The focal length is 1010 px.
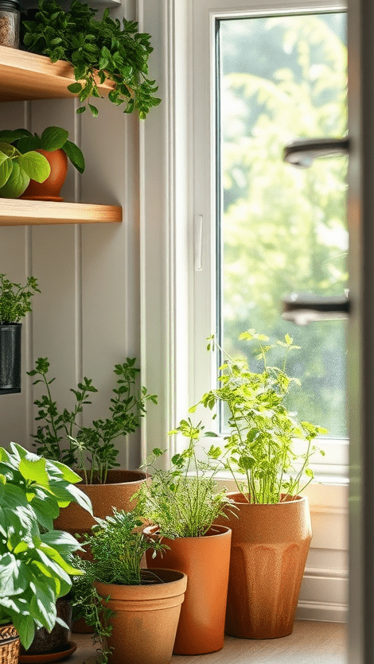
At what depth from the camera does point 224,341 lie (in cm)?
323

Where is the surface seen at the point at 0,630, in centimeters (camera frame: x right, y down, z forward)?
(-42, 68, 230)

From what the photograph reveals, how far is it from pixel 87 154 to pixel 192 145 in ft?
1.10

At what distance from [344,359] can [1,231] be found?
1177mm

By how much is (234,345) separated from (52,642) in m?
1.08

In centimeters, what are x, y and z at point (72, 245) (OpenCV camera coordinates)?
(-36, -28, 321)

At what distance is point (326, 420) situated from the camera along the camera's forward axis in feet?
10.3

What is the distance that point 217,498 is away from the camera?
2.79m

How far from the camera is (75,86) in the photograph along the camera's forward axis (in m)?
2.86

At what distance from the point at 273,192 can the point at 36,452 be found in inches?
43.8

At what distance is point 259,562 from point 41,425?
86cm

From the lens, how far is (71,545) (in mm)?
2428

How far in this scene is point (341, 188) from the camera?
10.2 ft

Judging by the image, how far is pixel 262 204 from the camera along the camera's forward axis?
3.16 m

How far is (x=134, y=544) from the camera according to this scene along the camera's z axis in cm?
265

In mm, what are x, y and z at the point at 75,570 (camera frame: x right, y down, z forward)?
(-263, 562, 2384)

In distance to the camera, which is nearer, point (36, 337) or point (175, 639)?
point (175, 639)

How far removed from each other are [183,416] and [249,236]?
60 cm

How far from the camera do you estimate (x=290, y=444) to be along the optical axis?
2.86m
